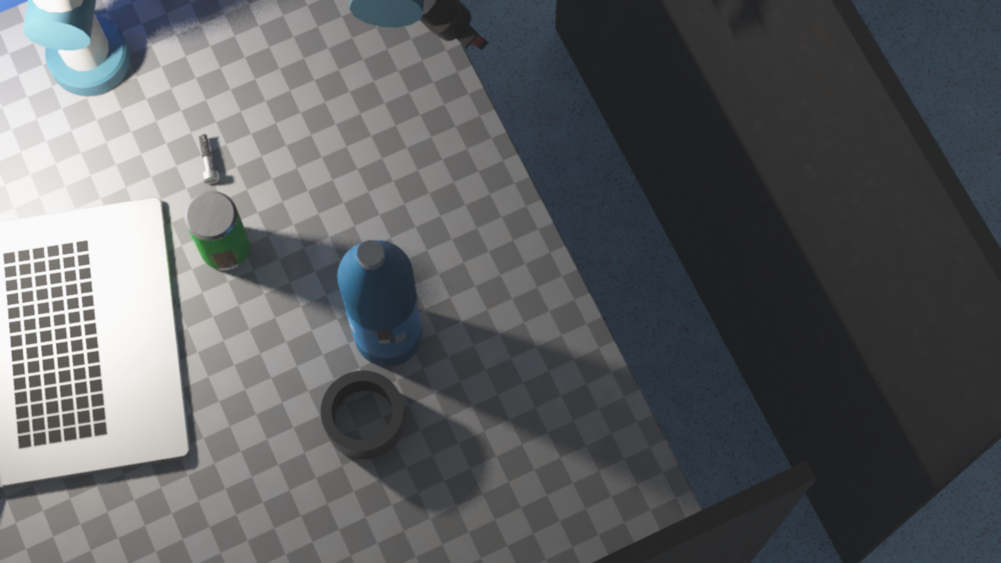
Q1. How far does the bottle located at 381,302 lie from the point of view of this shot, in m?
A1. ~2.01 m

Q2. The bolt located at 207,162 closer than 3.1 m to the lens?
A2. yes

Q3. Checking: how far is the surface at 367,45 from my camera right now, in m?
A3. ~2.38 m

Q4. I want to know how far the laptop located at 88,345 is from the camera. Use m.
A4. ~2.23 m

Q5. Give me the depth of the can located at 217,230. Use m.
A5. ~2.17 m

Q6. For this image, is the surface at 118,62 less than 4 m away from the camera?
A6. yes

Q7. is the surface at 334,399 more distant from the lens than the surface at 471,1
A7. no

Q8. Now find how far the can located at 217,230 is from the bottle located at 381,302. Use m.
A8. ~0.28 m

